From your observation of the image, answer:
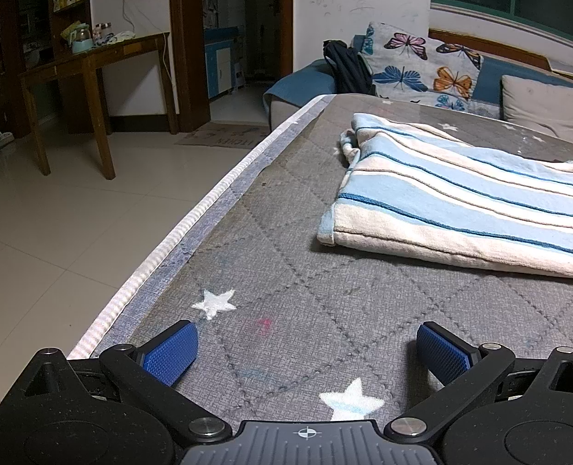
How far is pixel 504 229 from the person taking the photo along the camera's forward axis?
199 millimetres

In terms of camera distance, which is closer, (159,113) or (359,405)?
(359,405)

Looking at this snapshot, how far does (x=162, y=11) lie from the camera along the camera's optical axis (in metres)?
1.93

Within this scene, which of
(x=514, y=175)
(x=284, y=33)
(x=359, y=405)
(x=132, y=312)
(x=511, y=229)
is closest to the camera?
(x=359, y=405)

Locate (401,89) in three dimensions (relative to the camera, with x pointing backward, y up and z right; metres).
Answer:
(-1.509, 0.705, 0.553)

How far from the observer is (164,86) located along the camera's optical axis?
222.6cm

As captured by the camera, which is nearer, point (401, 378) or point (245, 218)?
point (401, 378)

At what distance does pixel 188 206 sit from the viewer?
154.4 cm

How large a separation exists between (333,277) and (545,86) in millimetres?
1881

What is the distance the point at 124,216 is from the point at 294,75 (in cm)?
98.7

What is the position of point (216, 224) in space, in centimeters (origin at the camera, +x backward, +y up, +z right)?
(-23.5, 0.5, -4.9)

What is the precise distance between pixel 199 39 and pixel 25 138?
2293 millimetres

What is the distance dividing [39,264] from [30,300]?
225mm

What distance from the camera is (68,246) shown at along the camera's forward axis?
1.31 meters

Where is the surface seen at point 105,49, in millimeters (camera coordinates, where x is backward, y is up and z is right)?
(-1526, 1028, -1022)

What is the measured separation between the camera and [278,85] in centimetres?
123.4

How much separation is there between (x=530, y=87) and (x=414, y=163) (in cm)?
171.6

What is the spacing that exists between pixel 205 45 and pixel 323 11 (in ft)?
4.17

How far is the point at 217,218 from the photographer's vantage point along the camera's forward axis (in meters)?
0.24

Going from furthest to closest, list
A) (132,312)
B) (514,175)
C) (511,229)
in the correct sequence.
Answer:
(514,175)
(511,229)
(132,312)

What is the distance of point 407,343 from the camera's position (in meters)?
0.15

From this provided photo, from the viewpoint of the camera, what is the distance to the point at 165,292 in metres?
0.18

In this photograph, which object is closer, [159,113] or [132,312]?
[132,312]
